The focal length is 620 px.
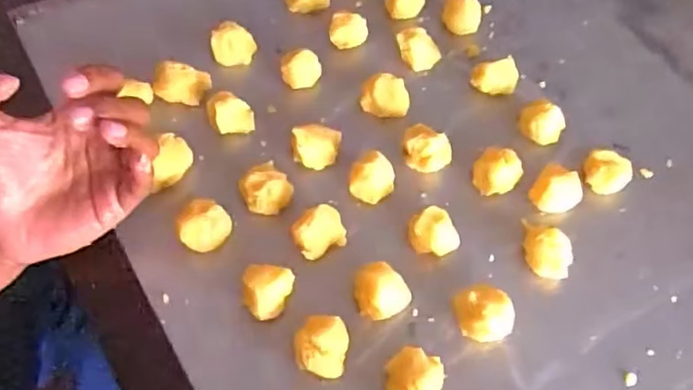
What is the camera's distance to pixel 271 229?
424 millimetres

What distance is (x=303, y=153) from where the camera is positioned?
0.44m

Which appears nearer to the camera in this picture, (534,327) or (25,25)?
(534,327)

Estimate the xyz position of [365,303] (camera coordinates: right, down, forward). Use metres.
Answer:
(0.012, 0.066, 0.382)

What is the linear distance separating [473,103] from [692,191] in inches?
6.93

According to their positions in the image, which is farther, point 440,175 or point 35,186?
point 440,175

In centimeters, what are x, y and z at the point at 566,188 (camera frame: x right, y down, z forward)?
(15.4, -0.4, 42.8)

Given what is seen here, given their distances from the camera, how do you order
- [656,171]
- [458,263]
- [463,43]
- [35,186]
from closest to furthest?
[35,186]
[458,263]
[656,171]
[463,43]

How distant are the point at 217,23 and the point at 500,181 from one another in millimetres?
249

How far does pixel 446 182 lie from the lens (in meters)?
0.44

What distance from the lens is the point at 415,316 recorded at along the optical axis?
1.295 feet

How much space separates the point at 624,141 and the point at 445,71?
150 millimetres

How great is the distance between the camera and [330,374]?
14.18 inches

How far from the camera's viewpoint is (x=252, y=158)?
45.2 centimetres

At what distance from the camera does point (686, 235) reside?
0.43m

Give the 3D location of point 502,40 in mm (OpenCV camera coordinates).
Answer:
(133, -132, 520)

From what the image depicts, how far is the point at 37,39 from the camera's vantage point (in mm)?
492

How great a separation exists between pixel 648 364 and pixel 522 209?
4.98 inches

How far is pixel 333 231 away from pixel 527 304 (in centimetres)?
13.6

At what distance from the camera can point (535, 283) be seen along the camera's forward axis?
0.41m

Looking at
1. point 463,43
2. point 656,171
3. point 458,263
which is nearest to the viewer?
point 458,263

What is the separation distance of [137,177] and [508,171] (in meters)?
0.24

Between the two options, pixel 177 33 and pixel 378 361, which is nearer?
pixel 378 361
